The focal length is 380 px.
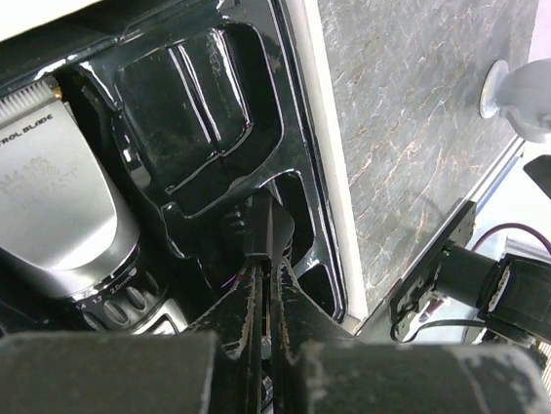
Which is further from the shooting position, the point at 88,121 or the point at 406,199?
the point at 406,199

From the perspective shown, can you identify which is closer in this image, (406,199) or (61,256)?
(61,256)

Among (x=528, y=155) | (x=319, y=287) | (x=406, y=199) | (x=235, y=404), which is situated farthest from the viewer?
(x=528, y=155)

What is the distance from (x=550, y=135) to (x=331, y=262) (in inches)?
12.29

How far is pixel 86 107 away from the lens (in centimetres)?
10.8

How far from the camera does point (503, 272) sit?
413 mm

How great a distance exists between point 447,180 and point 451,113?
3.24 inches

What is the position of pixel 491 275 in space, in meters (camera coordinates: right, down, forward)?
(0.241, 0.077, 0.424)

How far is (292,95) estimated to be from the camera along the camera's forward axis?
140 mm

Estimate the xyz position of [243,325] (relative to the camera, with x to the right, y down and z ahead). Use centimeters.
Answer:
(-0.7, 2.5, 7.9)

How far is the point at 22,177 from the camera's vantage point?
0.329 feet

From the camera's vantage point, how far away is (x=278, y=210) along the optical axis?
14.8 cm

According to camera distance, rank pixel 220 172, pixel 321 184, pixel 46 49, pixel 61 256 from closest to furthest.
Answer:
pixel 46 49
pixel 61 256
pixel 220 172
pixel 321 184

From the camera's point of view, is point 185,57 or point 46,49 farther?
point 185,57

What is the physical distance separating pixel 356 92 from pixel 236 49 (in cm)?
15.1

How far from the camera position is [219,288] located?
0.520 feet

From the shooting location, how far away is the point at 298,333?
7.4 centimetres

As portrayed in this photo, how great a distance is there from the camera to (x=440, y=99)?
1.172 feet

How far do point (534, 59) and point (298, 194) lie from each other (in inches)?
20.66

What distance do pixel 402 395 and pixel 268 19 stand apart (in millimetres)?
120

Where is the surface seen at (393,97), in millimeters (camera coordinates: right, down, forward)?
(91, -85, 297)

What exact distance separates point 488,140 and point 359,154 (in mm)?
297

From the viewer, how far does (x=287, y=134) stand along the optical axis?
0.483ft
